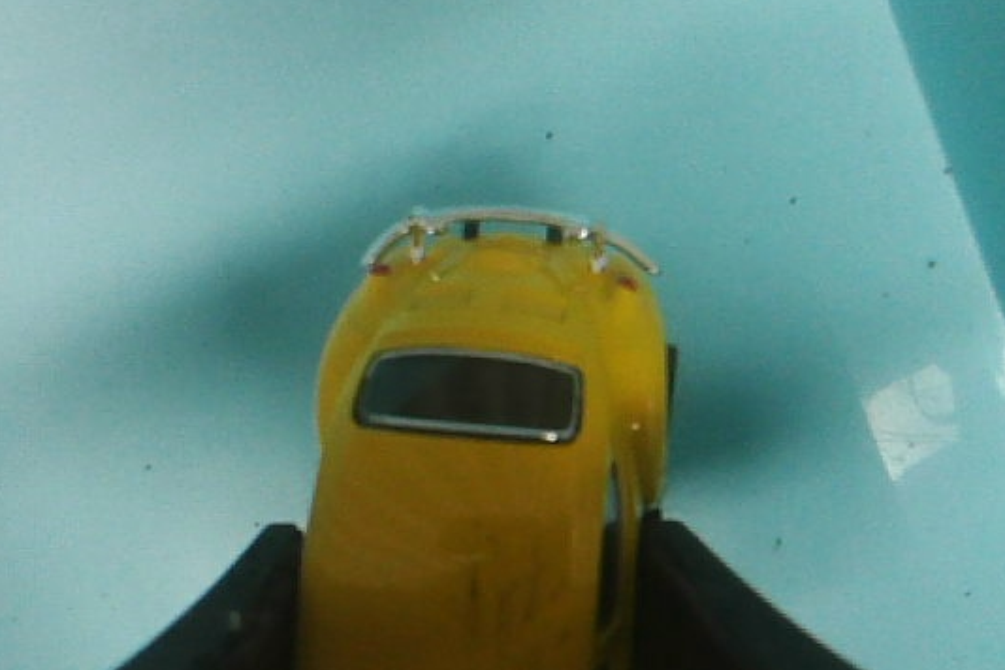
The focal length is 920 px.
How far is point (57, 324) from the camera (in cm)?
17.8
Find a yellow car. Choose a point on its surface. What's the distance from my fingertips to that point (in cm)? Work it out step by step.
Where the fingertips would meet: pixel (468, 638), depth: about 11.6 cm
Yellow car: pixel (494, 403), depth: about 10.6 cm
Ahead = object depth - fingertip depth = 10.6 - 11.6 = -1.0 cm
Right of the fingertips: about 0.3 cm
Down from the fingertips: about -3.0 cm
Distance = sqrt(ahead^2 + right^2 + down^2) = sqrt((-1.0)^2 + 0.3^2 + (-3.0)^2) = 3.2 cm
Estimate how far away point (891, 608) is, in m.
0.180
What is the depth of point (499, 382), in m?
0.108
